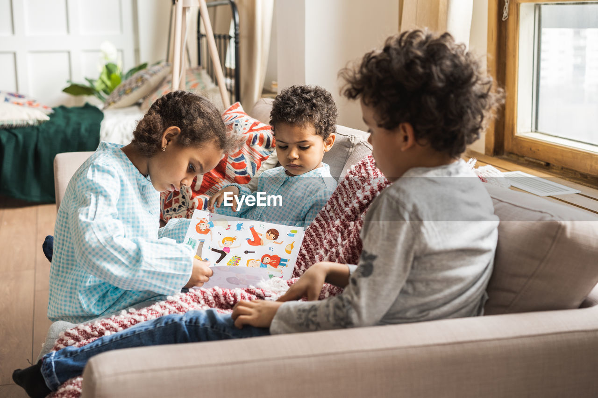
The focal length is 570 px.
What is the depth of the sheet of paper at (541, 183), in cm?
185.4
